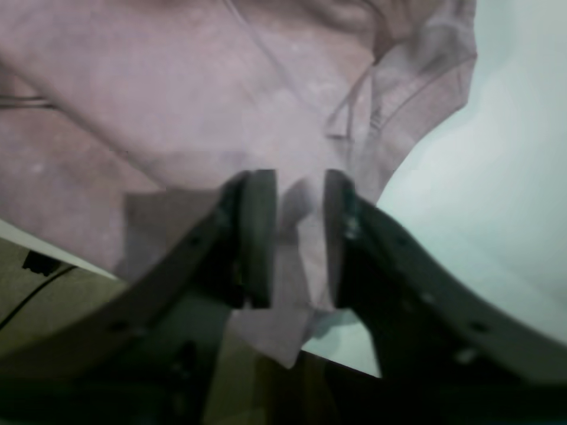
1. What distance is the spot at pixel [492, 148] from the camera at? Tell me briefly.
Somewhere near 18.6 cm.
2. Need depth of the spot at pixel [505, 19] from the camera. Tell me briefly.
I'd say 16.5 cm.
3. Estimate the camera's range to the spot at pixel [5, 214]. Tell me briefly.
I'd estimate 14.4 cm.
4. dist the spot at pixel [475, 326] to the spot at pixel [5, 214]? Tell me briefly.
Close to 17.4 cm.
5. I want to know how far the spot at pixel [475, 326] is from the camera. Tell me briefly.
It's 5.4 cm away.
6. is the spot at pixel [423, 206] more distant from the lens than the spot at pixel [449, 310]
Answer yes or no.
Yes
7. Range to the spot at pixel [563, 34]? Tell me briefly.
Close to 17.1 cm.
